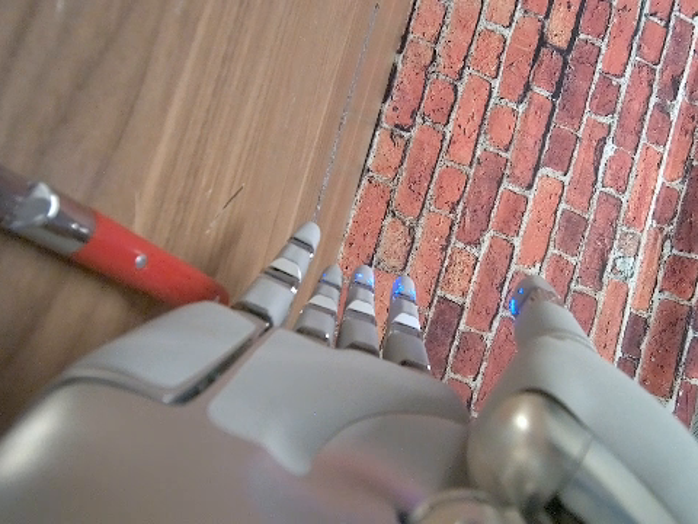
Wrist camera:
Farther one, pixel (666, 31) or the red-handled fork seen at (98, 239)?

Pixel (666, 31)

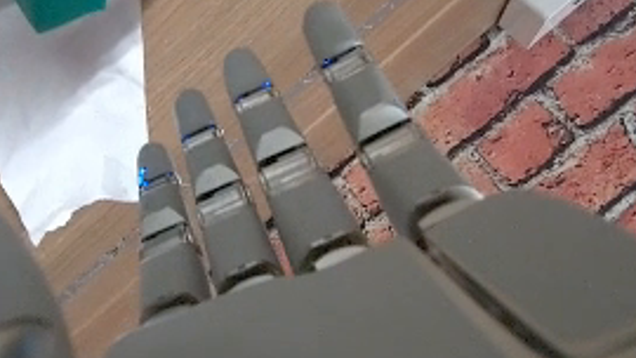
Farther one, pixel (64, 302) or pixel (587, 130)?

Pixel (587, 130)

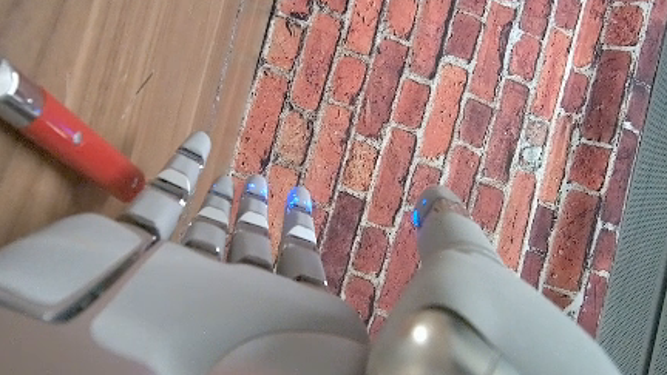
Farther one, pixel (573, 173) or the fork seen at (19, 102)?

Pixel (573, 173)

